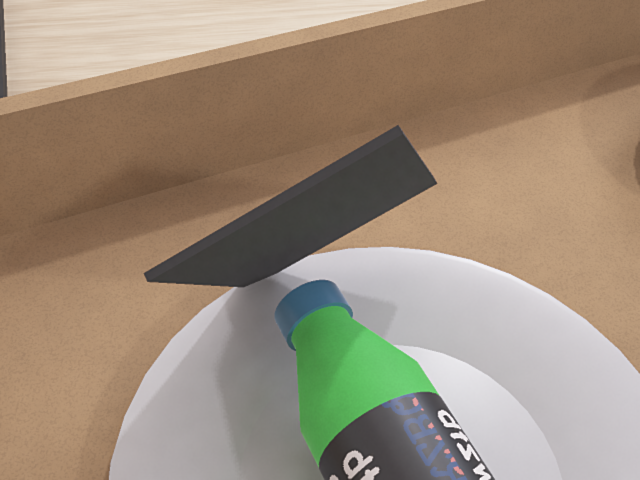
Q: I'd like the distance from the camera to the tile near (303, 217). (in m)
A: Approx. 0.267 m.
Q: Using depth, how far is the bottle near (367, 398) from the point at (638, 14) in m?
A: Approx. 0.354 m.
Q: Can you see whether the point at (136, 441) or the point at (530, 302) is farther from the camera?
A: The point at (530, 302).
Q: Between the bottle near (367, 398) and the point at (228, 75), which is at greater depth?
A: The point at (228, 75).
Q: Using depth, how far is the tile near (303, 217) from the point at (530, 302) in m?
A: Approx. 0.129 m.
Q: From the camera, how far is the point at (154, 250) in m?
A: Approx. 0.369 m.
